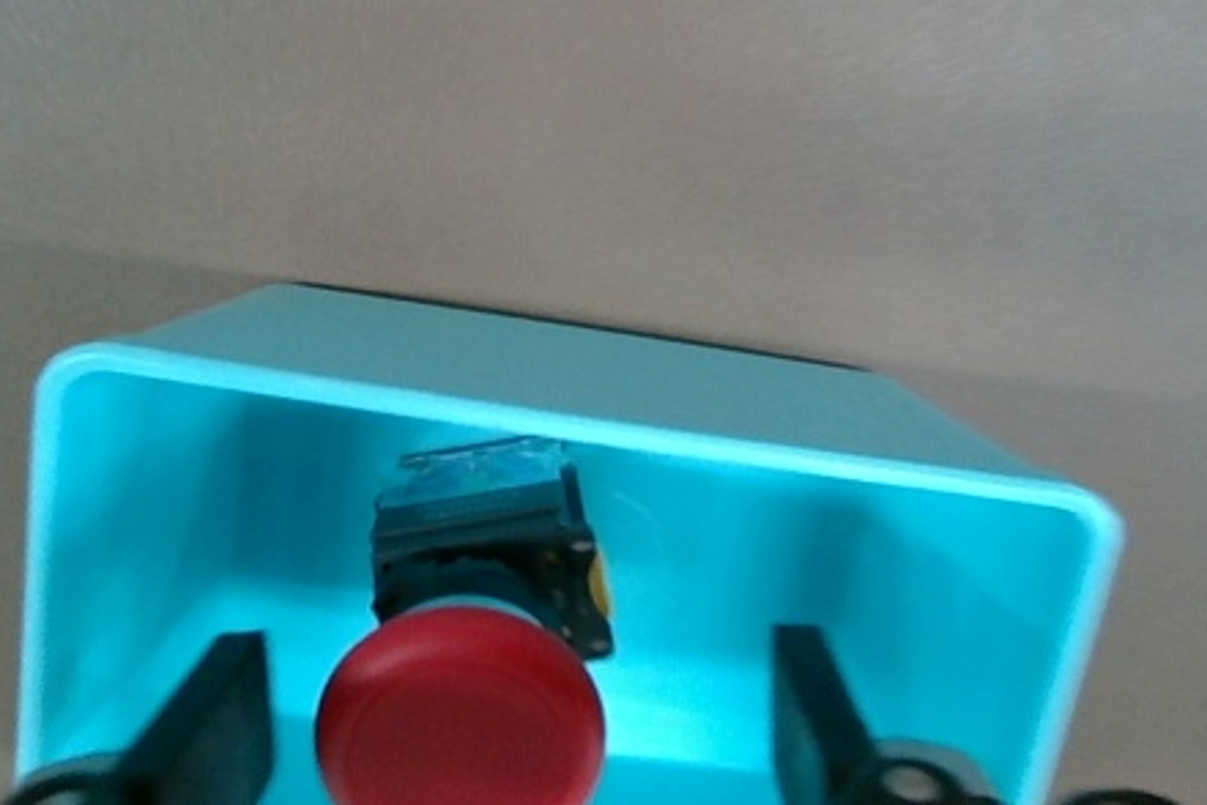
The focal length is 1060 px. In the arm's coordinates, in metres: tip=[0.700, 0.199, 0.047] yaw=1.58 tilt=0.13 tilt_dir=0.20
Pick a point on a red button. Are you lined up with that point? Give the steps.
Red button: at (458, 735)
Spot straight below the gripper: (524, 670)
Error right in the picture ≈ -0.009 m
Error up in the picture ≈ 0.002 m
Picture right, in the arm's axes = (cos(yaw), sin(yaw)) = (cos(1.58), sin(1.58)) = (-0.009, 1.000)
Picture up, in the arm's axes = (-sin(yaw), cos(yaw)) = (-1.000, -0.009)
Move = error right * picture right + error up * picture up = -0.009 * (-0.009, 1.000) + 0.002 * (-1.000, -0.009) = (-0.002, -0.009) m
Goal = tip + move = (0.700, 0.199) + (-0.002, -0.009) = (0.698, 0.190) m
Length of the move = sqrt((-0.002)^2 + (-0.009)^2) = 0.009 m
Lined up (within 0.02 m)? 0.009 < 0.02, so yes
